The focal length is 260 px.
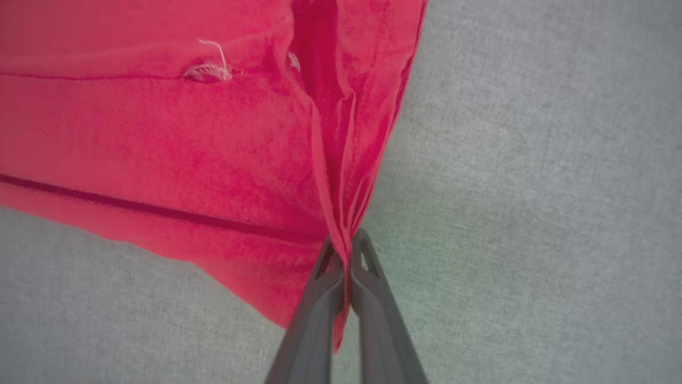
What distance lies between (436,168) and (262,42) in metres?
0.104

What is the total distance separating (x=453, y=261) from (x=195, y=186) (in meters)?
0.135

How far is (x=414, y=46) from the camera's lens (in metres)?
0.132

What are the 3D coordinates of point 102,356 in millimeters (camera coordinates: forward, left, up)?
(147, 140, -98)

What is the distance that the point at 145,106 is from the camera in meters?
0.129

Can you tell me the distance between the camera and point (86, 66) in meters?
0.126

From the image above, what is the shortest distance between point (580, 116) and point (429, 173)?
8.8 centimetres

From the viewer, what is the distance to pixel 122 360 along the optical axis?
0.146m

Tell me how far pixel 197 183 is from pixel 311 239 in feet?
0.205

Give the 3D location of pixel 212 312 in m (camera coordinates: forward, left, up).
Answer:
(0.138, 0.068, -0.065)

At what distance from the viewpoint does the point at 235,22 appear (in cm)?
12.6

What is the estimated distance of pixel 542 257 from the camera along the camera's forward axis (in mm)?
134

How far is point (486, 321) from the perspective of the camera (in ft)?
0.444

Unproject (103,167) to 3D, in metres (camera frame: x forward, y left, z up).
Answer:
(0.129, 0.119, 0.012)

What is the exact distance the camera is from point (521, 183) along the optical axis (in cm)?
13.4

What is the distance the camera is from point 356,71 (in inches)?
4.70

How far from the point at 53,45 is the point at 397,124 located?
182mm

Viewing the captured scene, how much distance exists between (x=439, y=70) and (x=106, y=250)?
0.659 ft
